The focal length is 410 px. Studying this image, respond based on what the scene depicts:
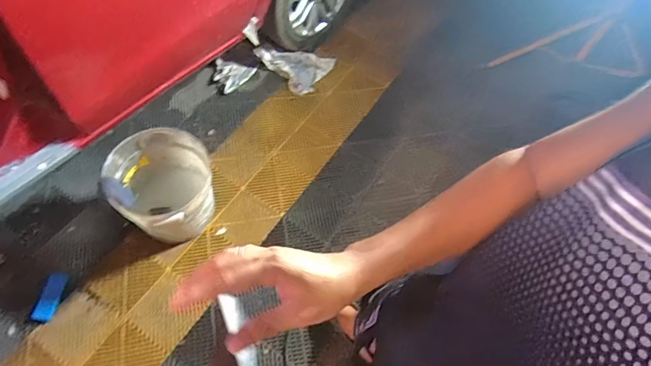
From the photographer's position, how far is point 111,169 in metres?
1.23

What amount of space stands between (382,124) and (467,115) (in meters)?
0.34

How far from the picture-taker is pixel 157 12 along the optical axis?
4.403 ft

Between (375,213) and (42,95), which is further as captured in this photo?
(375,213)

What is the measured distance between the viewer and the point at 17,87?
999mm

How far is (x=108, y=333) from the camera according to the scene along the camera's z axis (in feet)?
4.18

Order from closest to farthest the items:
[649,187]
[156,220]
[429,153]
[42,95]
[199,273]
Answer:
[649,187] → [199,273] → [42,95] → [156,220] → [429,153]

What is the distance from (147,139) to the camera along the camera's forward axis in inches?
51.01

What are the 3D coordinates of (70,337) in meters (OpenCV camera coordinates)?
(-0.788, 0.476, 1.259)

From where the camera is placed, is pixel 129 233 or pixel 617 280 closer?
pixel 617 280

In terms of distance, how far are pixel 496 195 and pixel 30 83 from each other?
3.626 feet

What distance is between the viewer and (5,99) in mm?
1011

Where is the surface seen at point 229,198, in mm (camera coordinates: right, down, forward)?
(-355, 58, 1501)

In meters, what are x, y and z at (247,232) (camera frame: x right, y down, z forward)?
(-0.278, 0.179, 1.458)

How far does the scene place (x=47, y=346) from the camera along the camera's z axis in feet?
4.05

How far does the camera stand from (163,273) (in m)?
1.34

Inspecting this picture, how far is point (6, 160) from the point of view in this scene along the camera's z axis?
111.6 cm

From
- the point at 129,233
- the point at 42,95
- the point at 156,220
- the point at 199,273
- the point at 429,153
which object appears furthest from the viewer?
the point at 429,153

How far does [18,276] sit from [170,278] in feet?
1.69

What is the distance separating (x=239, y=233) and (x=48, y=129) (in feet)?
2.13

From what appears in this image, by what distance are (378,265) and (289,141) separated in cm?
128.9

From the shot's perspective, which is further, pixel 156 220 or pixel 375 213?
pixel 375 213

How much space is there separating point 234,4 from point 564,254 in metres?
1.50
